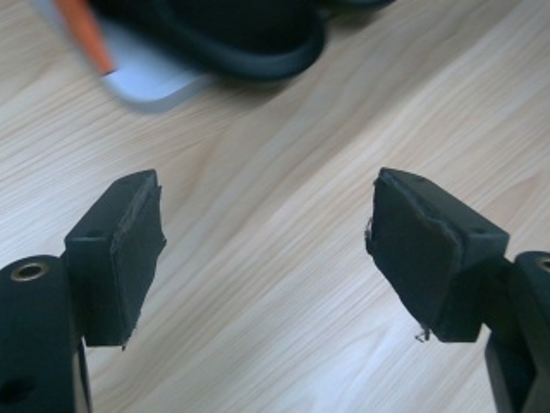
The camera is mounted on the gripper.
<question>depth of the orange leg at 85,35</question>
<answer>Roughly 18.4 centimetres.</answer>
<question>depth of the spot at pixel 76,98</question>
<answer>Roughly 20.2 centimetres.</answer>
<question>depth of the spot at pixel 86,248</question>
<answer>Roughly 7.0 centimetres.</answer>
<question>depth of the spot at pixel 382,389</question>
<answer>Roughly 17.5 centimetres.</answer>
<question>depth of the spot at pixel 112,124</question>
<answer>Roughly 20.0 centimetres.</answer>
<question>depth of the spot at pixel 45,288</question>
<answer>Roughly 6.4 centimetres.</answer>
